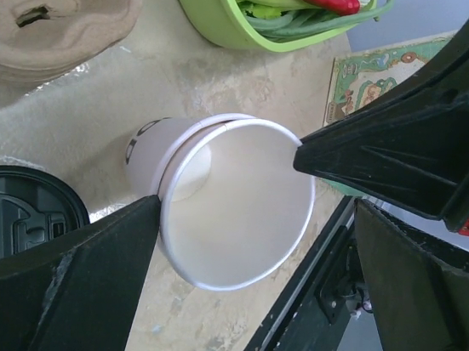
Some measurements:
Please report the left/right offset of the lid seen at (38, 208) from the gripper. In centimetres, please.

14 centimetres left

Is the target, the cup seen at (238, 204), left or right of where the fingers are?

left

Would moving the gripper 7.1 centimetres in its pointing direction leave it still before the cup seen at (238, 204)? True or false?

false

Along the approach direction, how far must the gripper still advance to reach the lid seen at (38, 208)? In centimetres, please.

around 3 centimetres

